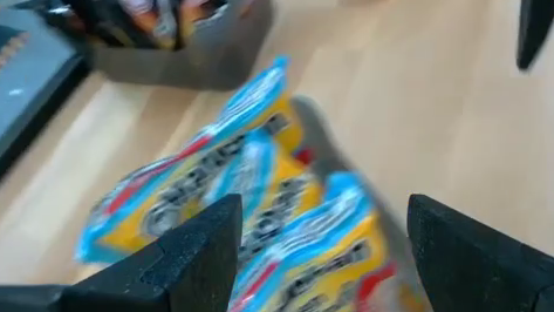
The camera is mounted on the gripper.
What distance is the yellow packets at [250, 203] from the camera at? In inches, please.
Its depth is about 7.6 in.

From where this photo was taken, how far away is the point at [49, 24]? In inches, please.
The depth is 14.0 in.

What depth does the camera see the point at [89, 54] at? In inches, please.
Looks like 14.9 in.

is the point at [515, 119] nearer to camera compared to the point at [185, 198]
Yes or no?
no

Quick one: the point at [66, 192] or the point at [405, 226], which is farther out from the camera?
It's the point at [66, 192].

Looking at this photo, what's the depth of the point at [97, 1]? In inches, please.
Roughly 12.8 in.

